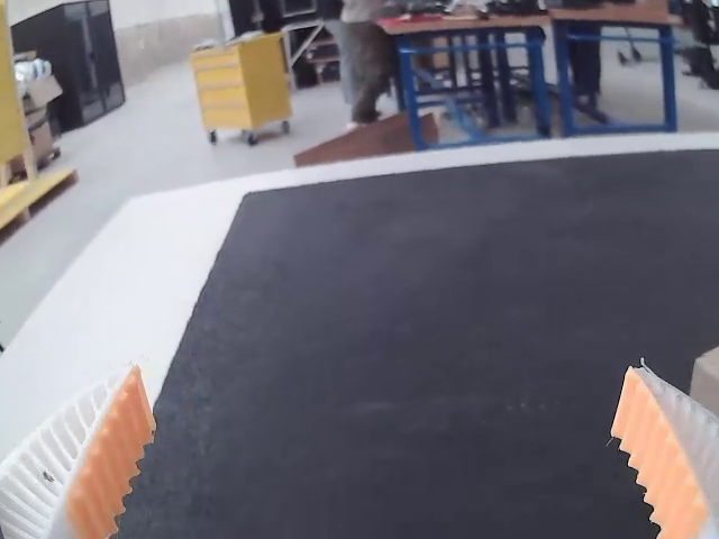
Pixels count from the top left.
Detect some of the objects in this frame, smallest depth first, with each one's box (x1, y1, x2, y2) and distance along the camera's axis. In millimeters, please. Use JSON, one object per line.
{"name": "brown wooden board", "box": [379, 15, 550, 35], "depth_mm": 2763}
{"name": "brown wooden board", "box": [294, 112, 438, 167], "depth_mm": 3251}
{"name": "blue metal workbench", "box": [550, 6, 677, 137], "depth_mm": 3932}
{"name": "yellow wooden pallet", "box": [0, 0, 76, 229], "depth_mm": 4193}
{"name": "blue metal workbench", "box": [382, 16, 550, 149], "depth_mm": 4253}
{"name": "yellow tool cabinet", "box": [190, 34, 292, 146], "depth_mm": 4599}
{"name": "cardboard box", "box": [24, 75, 63, 113], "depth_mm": 5289}
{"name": "cardboard box", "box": [10, 107, 55, 174], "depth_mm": 5395}
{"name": "black cabinet", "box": [11, 0, 125, 131], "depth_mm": 6362}

